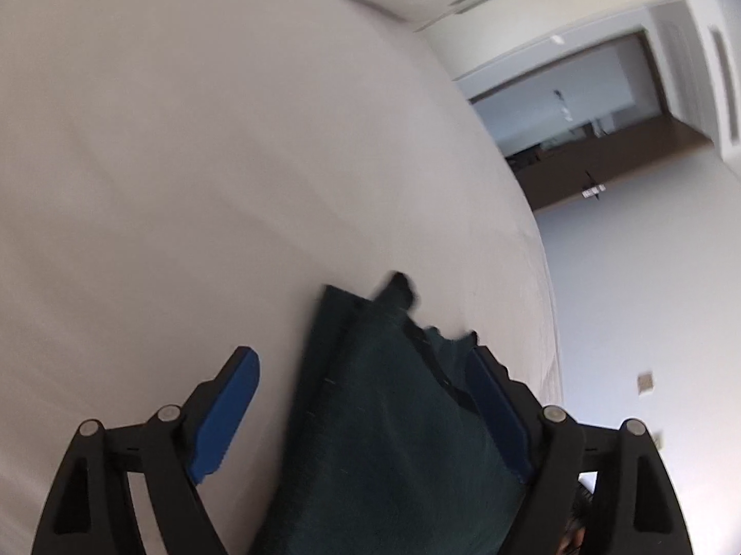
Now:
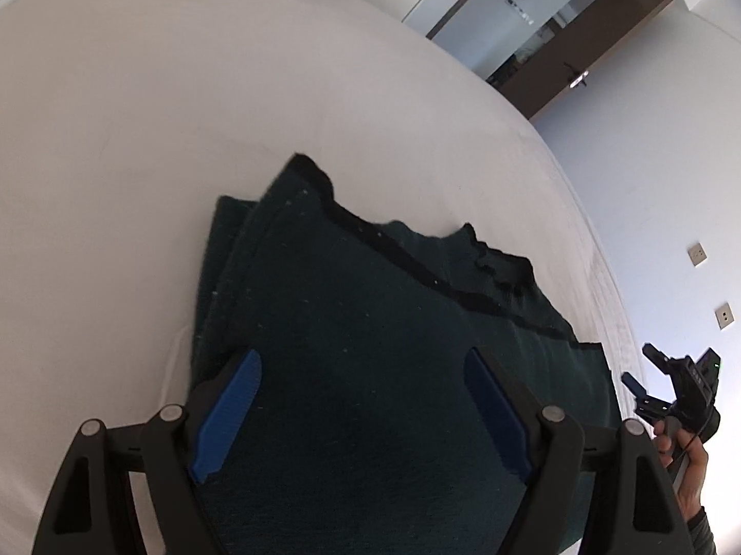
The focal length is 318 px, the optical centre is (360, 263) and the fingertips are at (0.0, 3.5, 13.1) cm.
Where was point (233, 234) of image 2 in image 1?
[342, 329]
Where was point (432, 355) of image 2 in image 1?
[436, 441]
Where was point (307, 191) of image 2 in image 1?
[400, 307]
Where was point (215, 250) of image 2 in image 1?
[318, 335]
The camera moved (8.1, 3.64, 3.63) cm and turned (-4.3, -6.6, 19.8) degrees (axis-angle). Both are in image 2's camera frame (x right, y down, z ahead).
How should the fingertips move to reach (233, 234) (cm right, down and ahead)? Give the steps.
Same point in image 1: (342, 329)
Lens distortion: small
Corrected for the turn = (342, 329) rotated by (4.3, 6.6, -19.8) degrees = (397, 301)
Disparity in x = 397 − 233 = 164 px
Pixels from centre = 397 − 360 = 37 px
Depth = (focal length × move right − pixels from centre × move ahead) ÷ disparity = (318 × 8.1 − 37 × 3.63) ÷ 164 = (2575.8 − 134.31) ÷ 164 = 2441.49 ÷ 164 = 14.9 cm
Right of the camera ≈ -6.3 cm
Down from the camera ≈ -1.5 cm
Offset = (right, down, depth) − fingertips = (-6.3, -1.5, 14.9) − (0.0, 3.5, 13.1) = (-6.3, -5.0, 1.8) cm
Between the fingers? no
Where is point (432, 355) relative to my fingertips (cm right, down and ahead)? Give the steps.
Same point in image 1: (436, 441)
Lens distortion: too large to triangulate
Depth by eye ≈ 16.8 cm
Right of the camera ≈ 4.0 cm
Down from the camera ≈ 5.1 cm
Offset = (right, down, depth) − fingertips = (4.0, 5.1, 16.8) − (0.0, 3.5, 13.1) = (4.0, 1.6, 3.7) cm
Between the fingers? no
